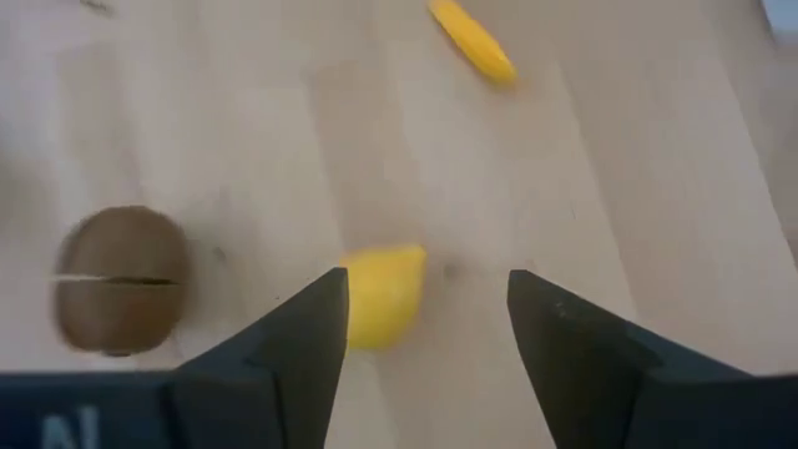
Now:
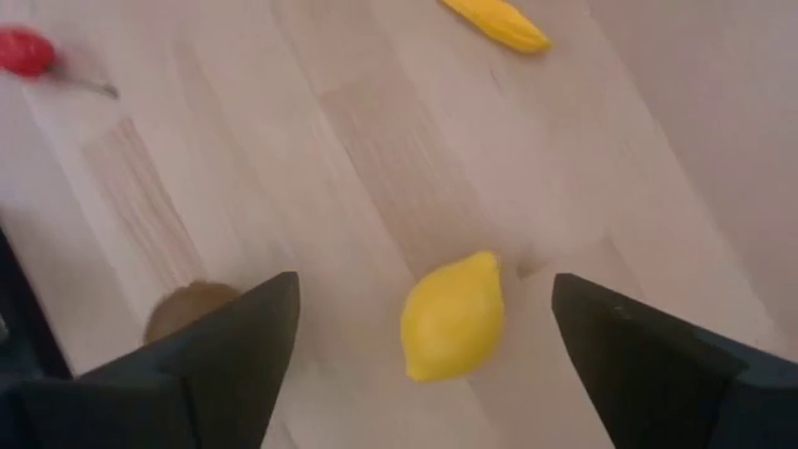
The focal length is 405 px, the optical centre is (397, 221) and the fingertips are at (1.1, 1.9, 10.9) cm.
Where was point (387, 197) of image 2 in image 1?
[342, 178]
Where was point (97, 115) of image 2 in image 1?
[84, 28]
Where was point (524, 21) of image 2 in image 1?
[502, 57]
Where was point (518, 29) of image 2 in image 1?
[495, 61]
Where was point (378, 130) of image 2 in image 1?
[349, 116]
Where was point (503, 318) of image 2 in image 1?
[417, 308]
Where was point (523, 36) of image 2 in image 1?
[498, 69]
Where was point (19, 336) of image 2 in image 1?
out of view
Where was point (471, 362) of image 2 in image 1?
[381, 341]
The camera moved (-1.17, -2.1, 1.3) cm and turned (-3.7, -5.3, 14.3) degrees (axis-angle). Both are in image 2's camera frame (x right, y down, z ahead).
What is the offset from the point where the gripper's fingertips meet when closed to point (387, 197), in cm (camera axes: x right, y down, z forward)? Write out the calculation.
In image 1: (342, 178)
Lens distortion: small
Corrected for the turn = (342, 178) rotated by (3.7, 5.3, -14.3) degrees = (367, 162)
Disparity in y = 162 − 197 = -35 px
Pixels from centre = 162 − 221 = -59 px
Depth = (focal length × move down − pixels from centre × move ahead) / disparity = (405 × (-2.1) − (-59) × 1.3) / (-35) = (-850.5 − (-76.7)) / (-35) = -773.8 / (-35) = 22.1 cm
Right of the camera = (x − centre x) × depth / focal length = (387 − 397) × 22.1 / 405 = -0.5 cm
Down from the camera = (y − centre y) × depth / focal length = (197 − 221) × 22.1 / 405 = -1.3 cm
From the fingertips = (right, down, depth) − fingertips = (-0.5, -1.3, 22.1) − (1.1, 1.9, 10.9) = (-1.6, -3.2, 11.2) cm
If I closed now, would that point be between the fingertips? no
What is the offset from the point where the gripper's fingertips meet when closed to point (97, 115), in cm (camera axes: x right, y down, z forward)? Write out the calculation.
In image 1: (84, 28)
Lens distortion: small
Corrected for the turn = (84, 28) rotated by (3.7, 5.3, -14.3) degrees = (94, 86)
Disparity in y = 86 − 115 = -29 px
Pixels from centre = 86 − 221 = -135 px
Depth = (focal length × move down − pixels from centre × move ahead) / disparity = (405 × (-2.1) − (-135) × 1.3) / (-29) = (-850.5 − (-175.5)) / (-29) = -675 / (-29) = 23.3 cm
Right of the camera ≈ -17.5 cm
Down from the camera ≈ -6.2 cm
From the fingertips = (right, down, depth) − fingertips = (-17.5, -6.2, 23.3) − (1.1, 1.9, 10.9) = (-18.6, -8.1, 12.4) cm
If I closed now, would that point be between the fingertips? no
